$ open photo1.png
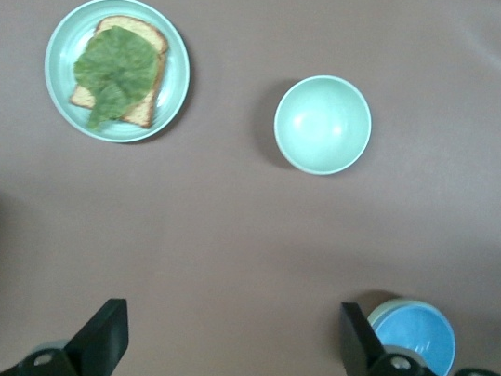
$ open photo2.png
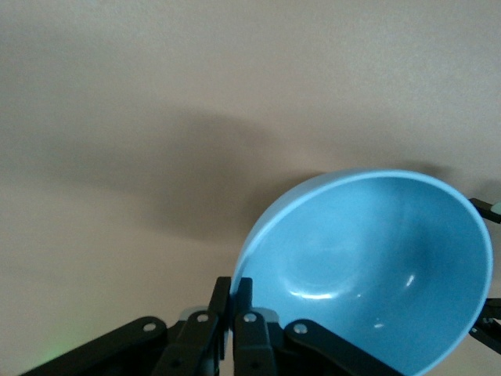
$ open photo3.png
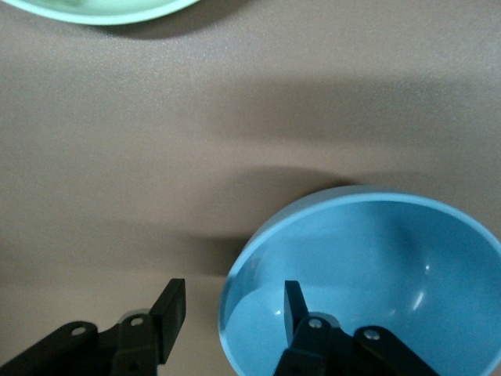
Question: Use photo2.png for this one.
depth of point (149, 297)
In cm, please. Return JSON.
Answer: {"result_cm": 37.3}

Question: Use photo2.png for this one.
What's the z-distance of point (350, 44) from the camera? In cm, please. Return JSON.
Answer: {"result_cm": 26.6}

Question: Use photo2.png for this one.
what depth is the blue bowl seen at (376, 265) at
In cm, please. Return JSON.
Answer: {"result_cm": 19.0}

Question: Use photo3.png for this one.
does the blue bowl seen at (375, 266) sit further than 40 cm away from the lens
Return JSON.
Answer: {"result": false}

